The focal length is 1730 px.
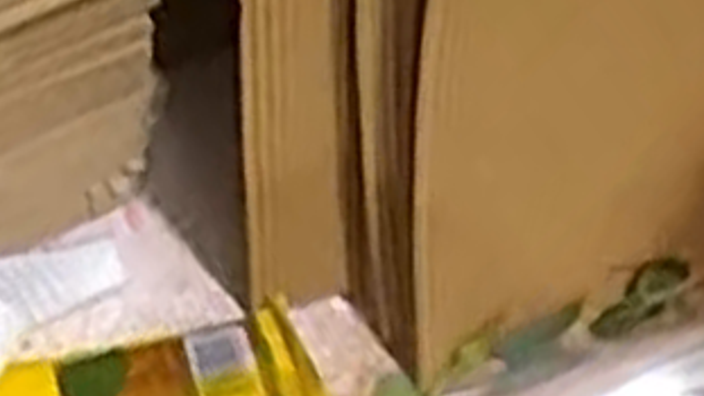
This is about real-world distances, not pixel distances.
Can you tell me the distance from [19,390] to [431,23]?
0.546 ft

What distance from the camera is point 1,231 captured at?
20.45 inches

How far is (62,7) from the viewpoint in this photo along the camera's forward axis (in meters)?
0.427

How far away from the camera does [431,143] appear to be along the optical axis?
457mm

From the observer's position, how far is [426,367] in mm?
522

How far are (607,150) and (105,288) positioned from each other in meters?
0.154

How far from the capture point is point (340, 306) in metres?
0.539

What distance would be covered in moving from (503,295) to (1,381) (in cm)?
14.9

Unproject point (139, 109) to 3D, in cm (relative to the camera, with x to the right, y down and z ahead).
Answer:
(-6.2, -2.6, 50.4)

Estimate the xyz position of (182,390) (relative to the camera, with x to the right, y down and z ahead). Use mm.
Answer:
(-49, 56, 500)

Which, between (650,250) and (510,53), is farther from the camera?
(650,250)

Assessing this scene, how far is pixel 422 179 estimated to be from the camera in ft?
1.522

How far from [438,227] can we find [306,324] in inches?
2.75

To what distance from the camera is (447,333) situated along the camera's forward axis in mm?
512

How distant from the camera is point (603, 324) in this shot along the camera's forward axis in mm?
539

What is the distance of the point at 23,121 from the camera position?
472 mm

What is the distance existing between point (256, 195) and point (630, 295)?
4.89 inches

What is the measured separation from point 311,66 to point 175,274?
0.371ft

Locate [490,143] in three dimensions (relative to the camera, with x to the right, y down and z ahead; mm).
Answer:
(37, -14, 468)
